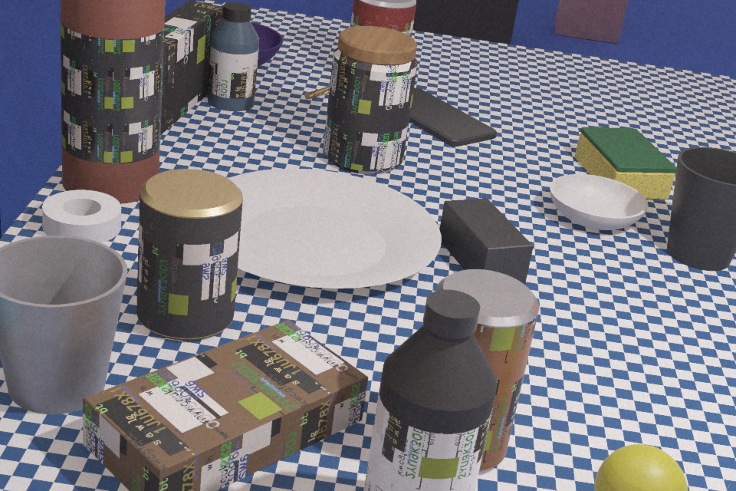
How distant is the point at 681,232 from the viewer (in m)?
1.025

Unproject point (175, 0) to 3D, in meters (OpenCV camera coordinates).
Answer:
(-0.686, -0.871, 3.962)

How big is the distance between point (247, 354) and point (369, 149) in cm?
39.9

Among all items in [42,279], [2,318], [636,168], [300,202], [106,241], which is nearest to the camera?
[2,318]

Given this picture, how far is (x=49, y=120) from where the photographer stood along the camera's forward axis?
292.3cm

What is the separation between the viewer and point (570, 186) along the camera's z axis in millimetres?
1123

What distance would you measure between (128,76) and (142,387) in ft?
1.123

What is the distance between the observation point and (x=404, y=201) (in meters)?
1.040

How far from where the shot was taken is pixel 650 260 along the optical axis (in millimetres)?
1036

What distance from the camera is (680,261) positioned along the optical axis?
1.039 meters

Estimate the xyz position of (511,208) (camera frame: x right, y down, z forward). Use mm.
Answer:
(142, -37, 1099)

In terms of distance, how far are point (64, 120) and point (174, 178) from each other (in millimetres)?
219

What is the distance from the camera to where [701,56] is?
4.143 metres

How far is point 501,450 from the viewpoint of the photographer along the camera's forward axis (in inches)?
28.89

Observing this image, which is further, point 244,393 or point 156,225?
point 156,225

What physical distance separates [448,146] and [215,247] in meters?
0.477

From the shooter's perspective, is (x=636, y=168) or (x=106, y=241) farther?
(x=636, y=168)
